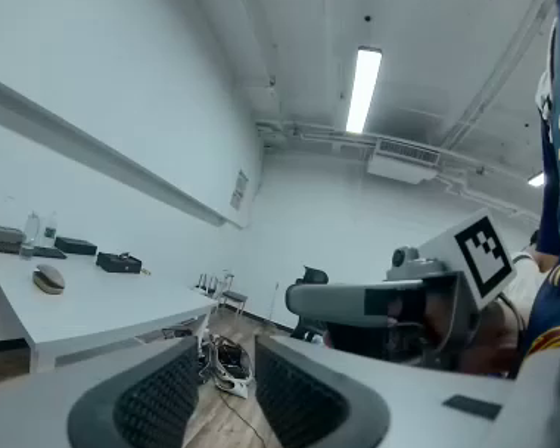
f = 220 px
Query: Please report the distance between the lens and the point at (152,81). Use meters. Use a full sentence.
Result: The point at (152,81) sits 1.27 metres from the camera.
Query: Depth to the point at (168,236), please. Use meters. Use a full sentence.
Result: The point at (168,236) lies at roughly 2.05 metres from the camera.
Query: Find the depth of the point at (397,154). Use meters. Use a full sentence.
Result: From the look of it, the point at (397,154) is 2.95 metres from the camera.
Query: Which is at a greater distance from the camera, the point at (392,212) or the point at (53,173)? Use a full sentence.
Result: Measured from the camera, the farther of the point at (392,212) and the point at (53,173) is the point at (392,212).
